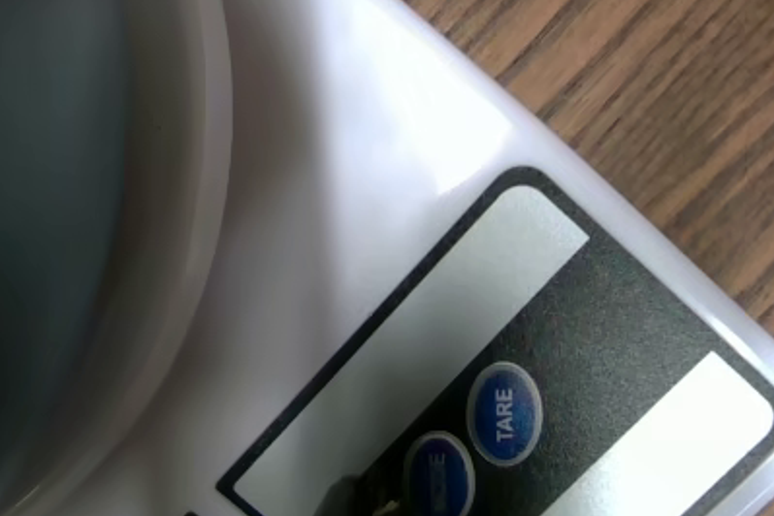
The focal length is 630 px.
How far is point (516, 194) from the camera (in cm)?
9.0
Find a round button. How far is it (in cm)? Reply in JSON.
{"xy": [503, 400], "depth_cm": 9.4}
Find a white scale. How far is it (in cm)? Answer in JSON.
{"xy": [421, 262], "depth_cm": 9.3}
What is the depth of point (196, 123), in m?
0.092
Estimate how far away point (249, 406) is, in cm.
9.7
